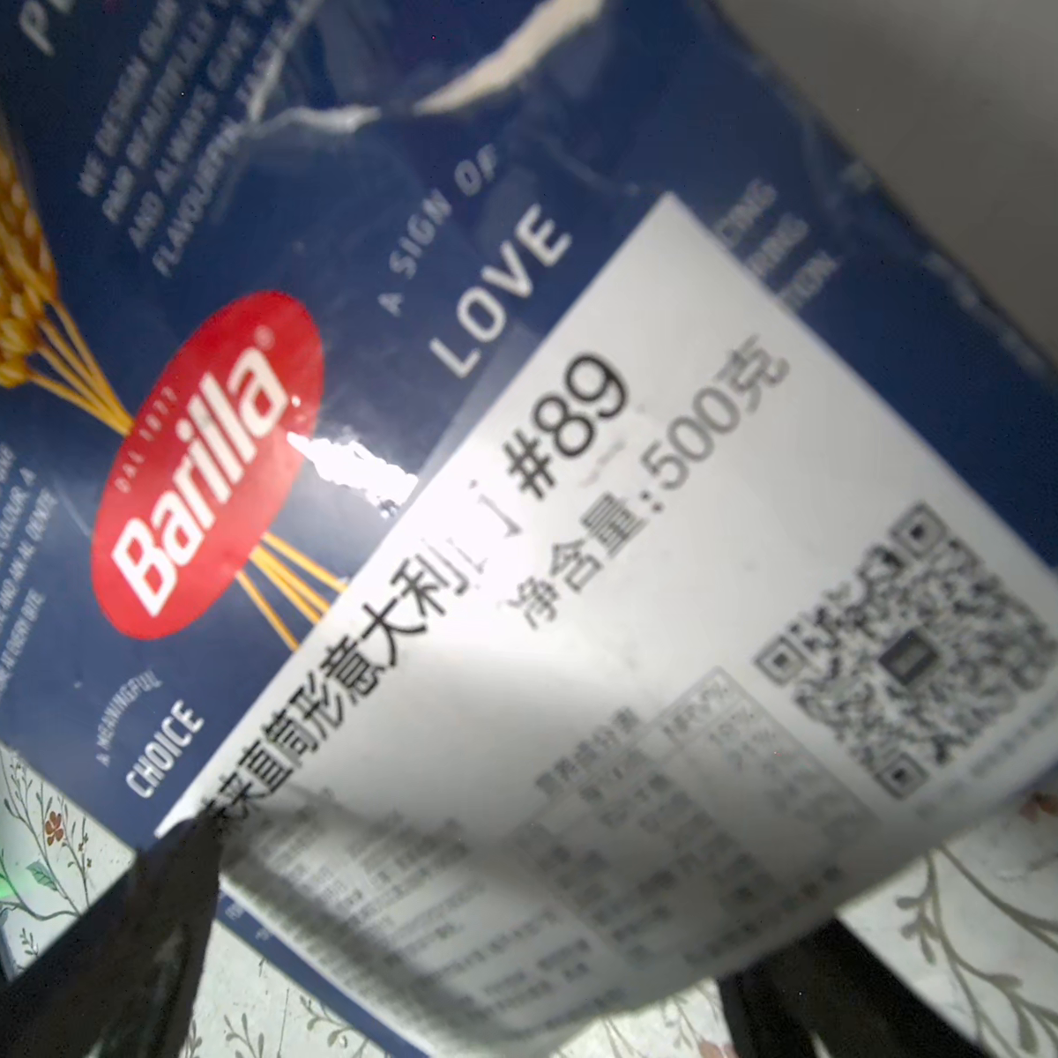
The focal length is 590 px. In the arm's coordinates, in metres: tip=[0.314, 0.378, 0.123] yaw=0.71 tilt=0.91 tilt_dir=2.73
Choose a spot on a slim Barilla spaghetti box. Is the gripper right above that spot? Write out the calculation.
Slim Barilla spaghetti box: at (375, 402)
Where the gripper would land: (452, 854)
Offset right in the picture ~ 0.016 m, after correcting for the viewing angle (in raw pixels, the point is left of the landing spot)
Offset up in the picture ~ 0.048 m
Picture right, in the arm's axes = (cos(yaw), sin(yaw)) = (cos(0.71), sin(0.71)) = (0.758, 0.652)
Picture up, in the arm's axes = (-sin(yaw), cos(yaw)) = (-0.652, 0.758)
Move = offset right * picture right + offset up * picture up = 0.016 * (0.758, 0.652) + 0.048 * (-0.652, 0.758) = (-0.019, 0.047) m
New position = tip + move = (0.314, 0.378) + (-0.019, 0.047) = (0.295, 0.425) m
Length of the move = sqrt((-0.019)**2 + 0.047**2) = 0.051 m
Lined up (within 0.02 m)? 0.051 >= 0.02, so no
